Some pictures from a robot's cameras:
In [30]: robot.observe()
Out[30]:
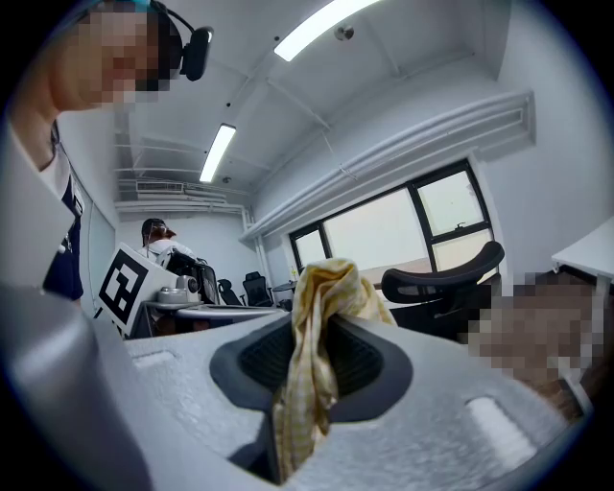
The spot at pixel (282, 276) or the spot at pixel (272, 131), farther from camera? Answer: spot at pixel (282, 276)
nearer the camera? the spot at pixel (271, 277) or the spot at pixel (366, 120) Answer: spot at pixel (366, 120)
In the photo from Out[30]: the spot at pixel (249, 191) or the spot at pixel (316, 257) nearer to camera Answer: spot at pixel (316, 257)
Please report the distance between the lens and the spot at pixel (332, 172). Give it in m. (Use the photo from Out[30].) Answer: 1.7
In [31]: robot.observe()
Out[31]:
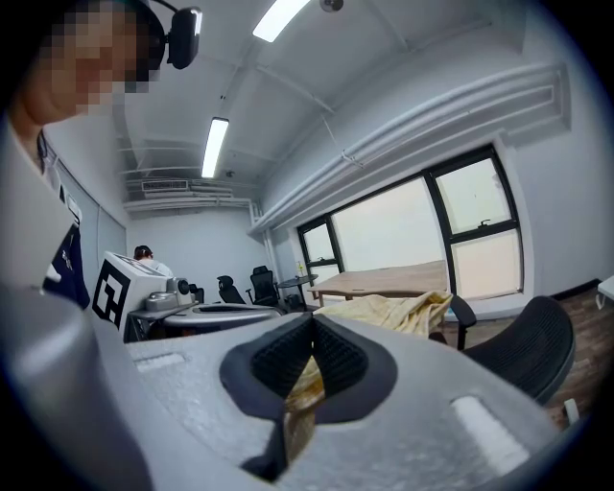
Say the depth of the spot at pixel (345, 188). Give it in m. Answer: 2.1
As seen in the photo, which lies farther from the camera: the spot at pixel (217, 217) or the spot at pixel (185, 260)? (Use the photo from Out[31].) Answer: spot at pixel (217, 217)
